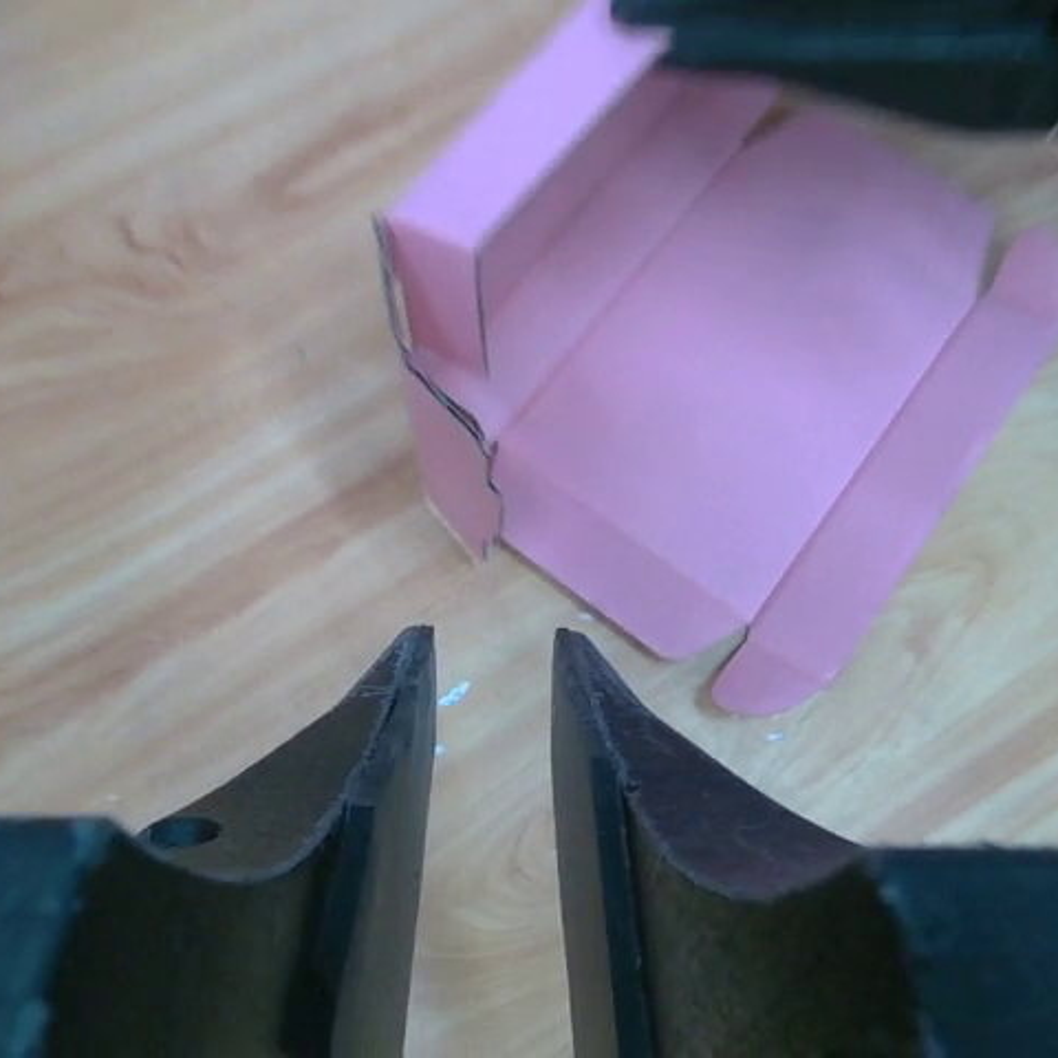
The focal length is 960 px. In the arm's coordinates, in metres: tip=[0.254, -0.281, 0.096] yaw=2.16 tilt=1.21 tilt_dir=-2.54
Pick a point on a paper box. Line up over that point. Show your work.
Paper box: pixel (719, 358)
Spot straight below the gripper: (494, 723)
Gap right in the picture: about 0.060 m
Gap up in the picture: about 0.099 m
Picture right, in the arm's axes = (cos(yaw), sin(yaw)) = (cos(2.16), sin(2.16)) = (-0.556, 0.831)
Picture up, in the arm's axes = (-sin(yaw), cos(yaw)) = (-0.831, -0.556)
Move = gap right * picture right + gap up * picture up = 0.060 * (-0.556, 0.831) + 0.099 * (-0.831, -0.556) = (-0.116, -0.005) m
Goal = tip + move = (0.254, -0.281) + (-0.116, -0.005) = (0.138, -0.286) m
Distance to move = sqrt((-0.116)^2 + (-0.005)^2) = 0.116 m
Lined up before moving (within 0.02 m)? 0.116 >= 0.02, so no
